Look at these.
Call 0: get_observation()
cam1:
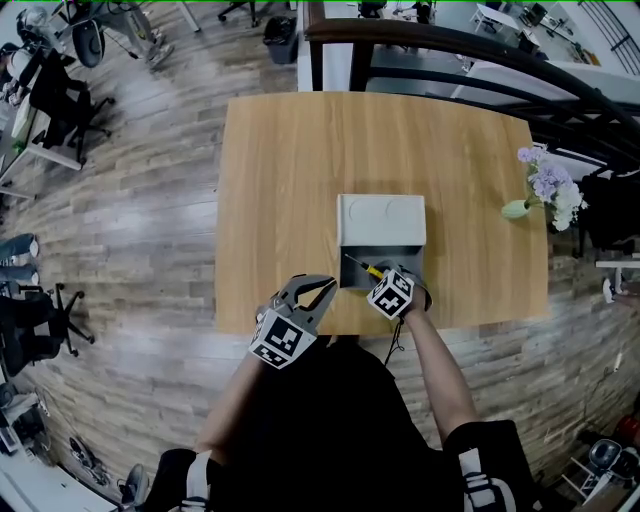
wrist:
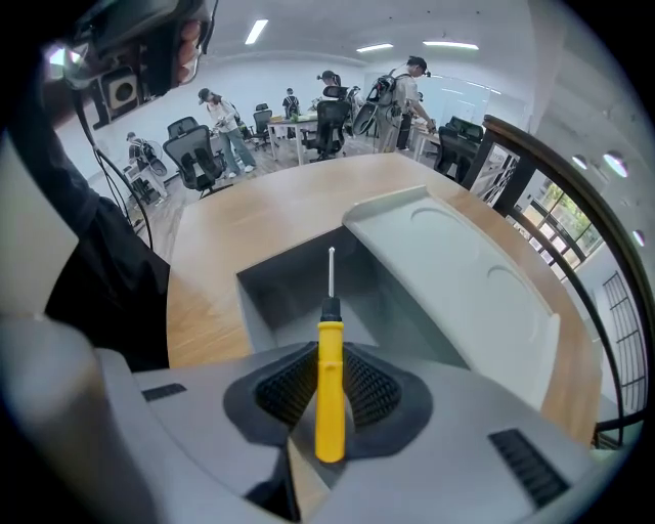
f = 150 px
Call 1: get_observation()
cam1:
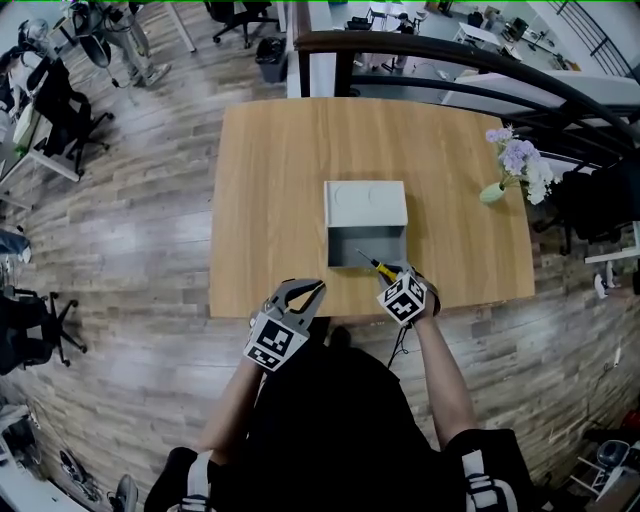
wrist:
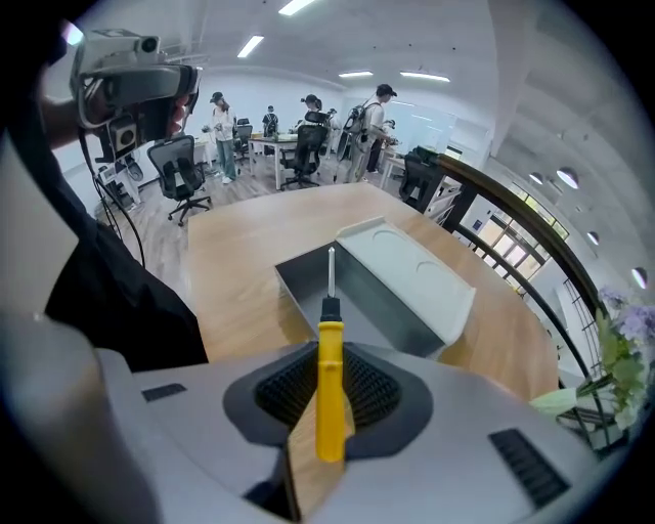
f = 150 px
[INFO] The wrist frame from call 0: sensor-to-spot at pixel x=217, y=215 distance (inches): 11.4
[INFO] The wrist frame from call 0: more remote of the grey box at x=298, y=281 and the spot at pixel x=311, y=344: grey box at x=298, y=281
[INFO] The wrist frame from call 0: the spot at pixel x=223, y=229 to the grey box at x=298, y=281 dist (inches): 8.0
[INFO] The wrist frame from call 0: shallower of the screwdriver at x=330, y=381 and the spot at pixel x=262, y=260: screwdriver at x=330, y=381
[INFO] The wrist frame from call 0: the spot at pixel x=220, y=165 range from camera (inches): 57.1
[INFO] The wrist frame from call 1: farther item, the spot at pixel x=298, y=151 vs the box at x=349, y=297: spot at pixel x=298, y=151
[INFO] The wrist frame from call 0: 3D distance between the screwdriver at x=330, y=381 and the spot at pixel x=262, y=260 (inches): 4.6
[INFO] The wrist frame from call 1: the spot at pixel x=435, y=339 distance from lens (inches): 7.1
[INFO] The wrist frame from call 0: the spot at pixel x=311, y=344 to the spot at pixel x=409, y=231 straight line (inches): 5.3
